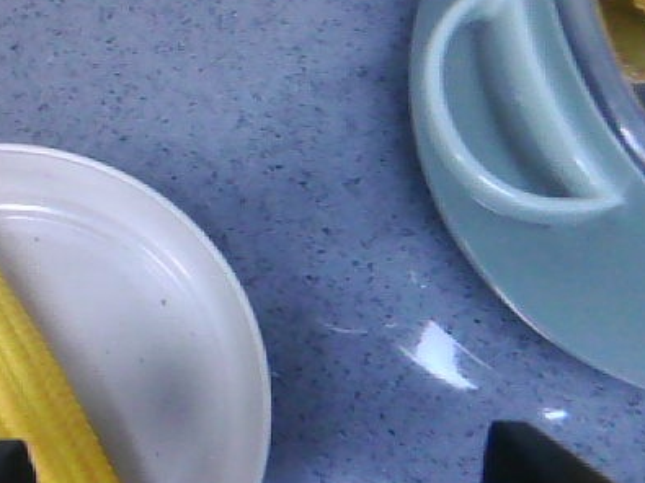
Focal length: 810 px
The white plate located at 139,305 lies roughly 7.9 inches from the fingertips.
